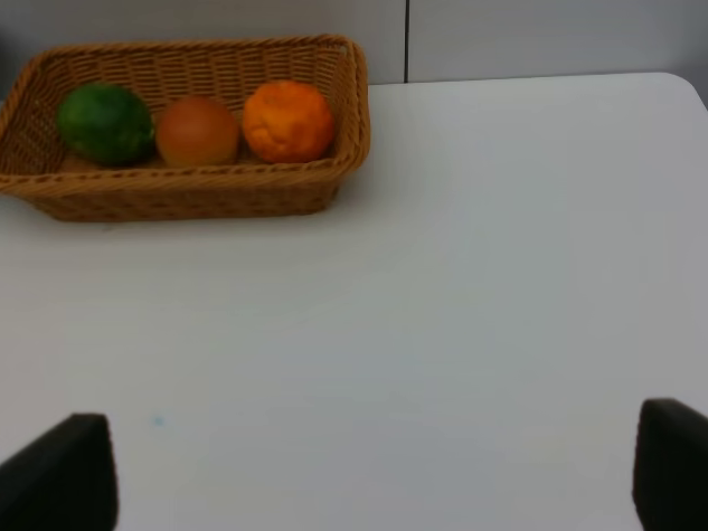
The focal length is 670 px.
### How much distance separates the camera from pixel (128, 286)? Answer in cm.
50.5 cm

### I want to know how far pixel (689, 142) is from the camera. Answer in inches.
23.5 in

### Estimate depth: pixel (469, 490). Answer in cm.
38.7 cm

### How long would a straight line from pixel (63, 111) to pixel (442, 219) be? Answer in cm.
31.5 cm

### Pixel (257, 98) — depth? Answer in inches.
21.7 in

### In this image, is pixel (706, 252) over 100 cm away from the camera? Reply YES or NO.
NO

